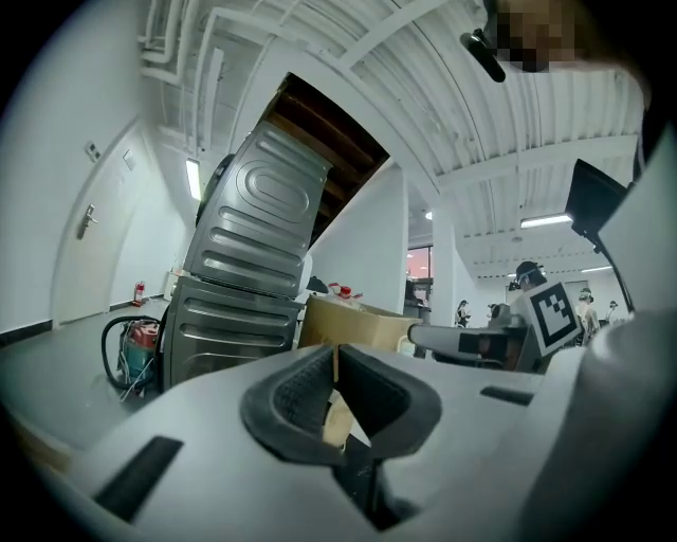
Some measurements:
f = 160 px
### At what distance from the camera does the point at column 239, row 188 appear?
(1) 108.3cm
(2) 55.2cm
2

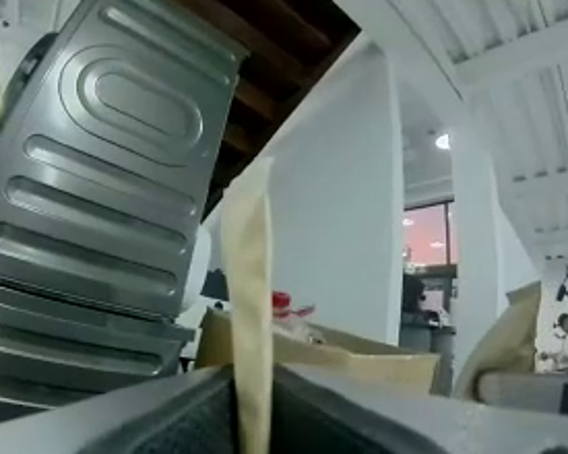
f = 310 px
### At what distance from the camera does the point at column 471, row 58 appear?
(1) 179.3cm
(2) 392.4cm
1

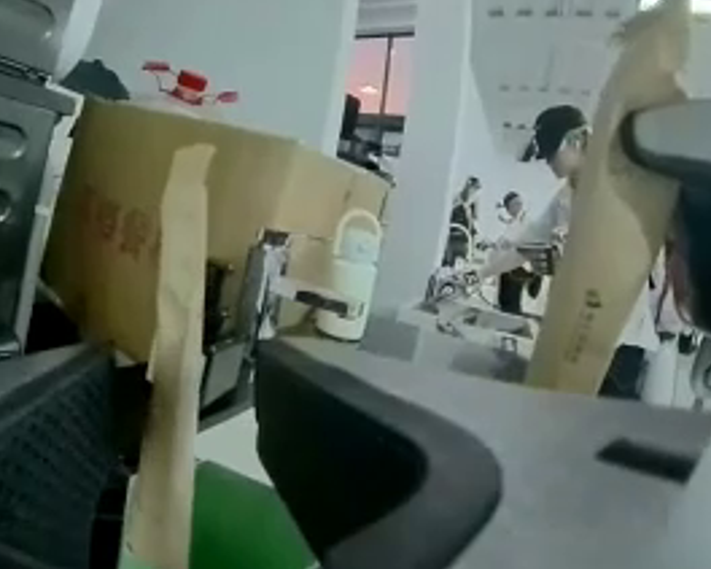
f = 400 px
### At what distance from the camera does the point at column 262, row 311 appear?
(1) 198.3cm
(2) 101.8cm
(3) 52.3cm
3

